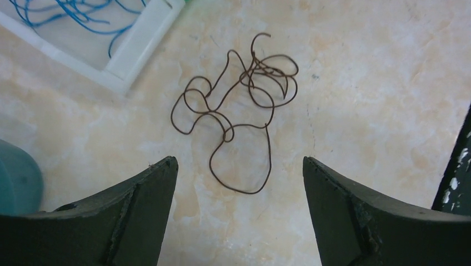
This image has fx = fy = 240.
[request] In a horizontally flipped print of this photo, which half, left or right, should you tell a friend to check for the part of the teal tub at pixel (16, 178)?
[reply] right
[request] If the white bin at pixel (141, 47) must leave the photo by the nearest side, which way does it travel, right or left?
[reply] left
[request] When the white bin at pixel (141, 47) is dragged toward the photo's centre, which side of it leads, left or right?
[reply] right
